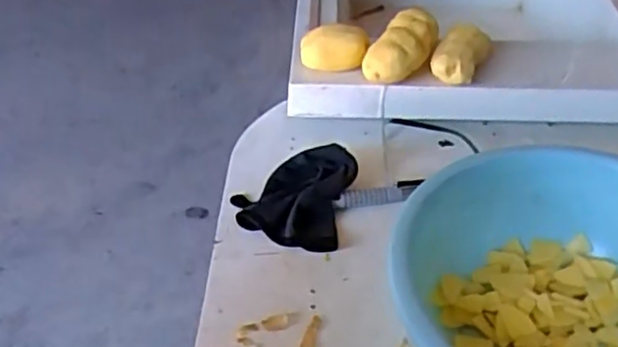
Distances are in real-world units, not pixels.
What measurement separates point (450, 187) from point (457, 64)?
20.8cm

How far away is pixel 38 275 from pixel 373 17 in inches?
44.09

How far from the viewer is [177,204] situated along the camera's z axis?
196.3 centimetres

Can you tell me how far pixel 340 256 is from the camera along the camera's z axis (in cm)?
71.8

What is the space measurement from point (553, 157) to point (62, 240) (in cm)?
154.3

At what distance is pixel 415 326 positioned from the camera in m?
0.529

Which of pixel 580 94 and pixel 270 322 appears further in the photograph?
pixel 580 94

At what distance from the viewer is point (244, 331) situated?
0.645 m

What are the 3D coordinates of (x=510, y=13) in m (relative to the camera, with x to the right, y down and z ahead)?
(0.442, -0.350, 1.427)

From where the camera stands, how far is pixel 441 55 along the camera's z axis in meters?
0.806

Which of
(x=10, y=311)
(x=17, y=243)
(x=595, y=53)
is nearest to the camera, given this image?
(x=595, y=53)

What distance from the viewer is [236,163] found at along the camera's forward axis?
82.7 cm

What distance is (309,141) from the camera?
2.909ft

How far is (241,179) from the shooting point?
31.83 inches

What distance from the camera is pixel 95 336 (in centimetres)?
159.7

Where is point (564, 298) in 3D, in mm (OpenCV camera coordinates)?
(254, 125, 638)

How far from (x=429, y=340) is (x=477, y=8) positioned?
1.069 meters

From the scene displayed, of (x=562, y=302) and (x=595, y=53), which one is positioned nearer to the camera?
(x=562, y=302)

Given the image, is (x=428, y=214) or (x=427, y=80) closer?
(x=428, y=214)

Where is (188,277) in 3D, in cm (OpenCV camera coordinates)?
(-32.8, 28.2, 172.6)

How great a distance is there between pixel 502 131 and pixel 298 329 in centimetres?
42.0

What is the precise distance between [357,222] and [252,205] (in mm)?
126

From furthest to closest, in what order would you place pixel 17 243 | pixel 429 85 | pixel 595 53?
pixel 17 243
pixel 595 53
pixel 429 85
